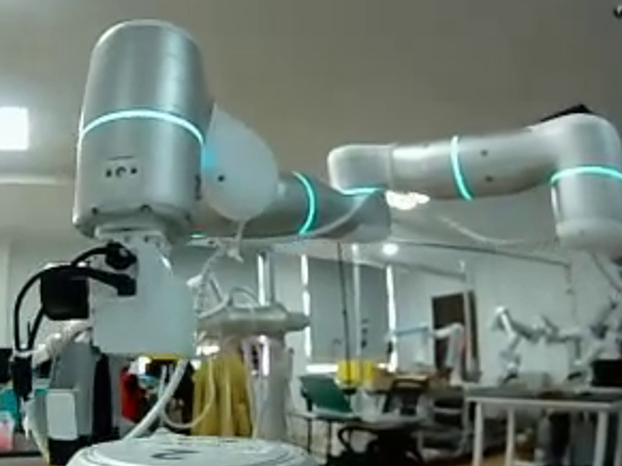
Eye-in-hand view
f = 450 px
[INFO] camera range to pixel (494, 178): 62 centimeters
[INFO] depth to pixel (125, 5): 188 centimeters
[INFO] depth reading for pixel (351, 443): 267 centimeters
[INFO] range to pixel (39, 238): 401 centimeters
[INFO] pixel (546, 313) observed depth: 425 centimeters
